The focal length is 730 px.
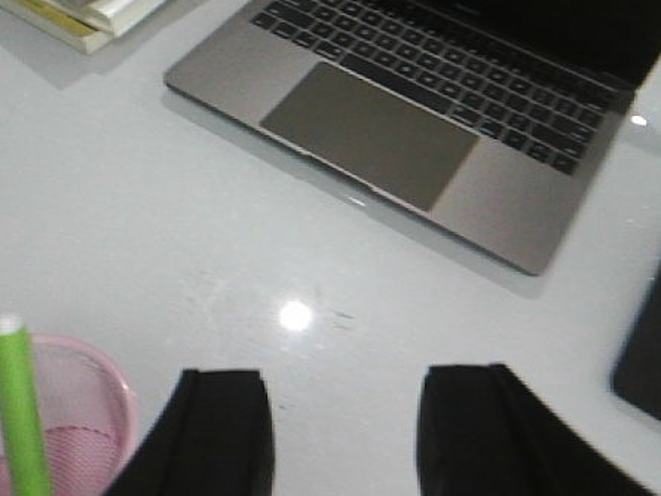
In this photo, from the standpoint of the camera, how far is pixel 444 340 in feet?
1.440

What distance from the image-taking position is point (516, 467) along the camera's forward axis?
89 mm

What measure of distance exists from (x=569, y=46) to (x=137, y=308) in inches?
15.29

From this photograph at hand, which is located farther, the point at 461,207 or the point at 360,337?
the point at 461,207

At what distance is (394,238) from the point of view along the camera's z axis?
1.568 feet

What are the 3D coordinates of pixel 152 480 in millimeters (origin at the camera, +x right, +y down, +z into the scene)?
(-21, 27, 86)

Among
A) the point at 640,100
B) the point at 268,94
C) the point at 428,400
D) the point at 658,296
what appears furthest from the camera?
the point at 640,100

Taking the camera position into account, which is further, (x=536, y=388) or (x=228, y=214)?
(x=228, y=214)

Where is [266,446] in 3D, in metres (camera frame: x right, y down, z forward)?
(-0.009, 0.027, 0.101)

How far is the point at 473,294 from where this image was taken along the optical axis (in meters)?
0.460

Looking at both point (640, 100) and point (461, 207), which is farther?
point (640, 100)

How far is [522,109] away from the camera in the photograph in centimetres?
54.6

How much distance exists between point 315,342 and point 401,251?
0.088m

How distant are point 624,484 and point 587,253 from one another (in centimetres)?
43.2

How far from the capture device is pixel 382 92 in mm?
538

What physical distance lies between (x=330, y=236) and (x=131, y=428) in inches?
8.38

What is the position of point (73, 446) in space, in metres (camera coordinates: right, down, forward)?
(-0.127, 0.098, 0.367)

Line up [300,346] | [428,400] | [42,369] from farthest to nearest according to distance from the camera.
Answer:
[300,346] > [42,369] > [428,400]

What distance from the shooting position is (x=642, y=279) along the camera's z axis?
48.2 centimetres

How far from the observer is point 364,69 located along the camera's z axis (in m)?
0.551

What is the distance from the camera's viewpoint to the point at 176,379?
15.96 inches

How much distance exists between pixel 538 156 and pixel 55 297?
1.098 ft

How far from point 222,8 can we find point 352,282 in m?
0.275
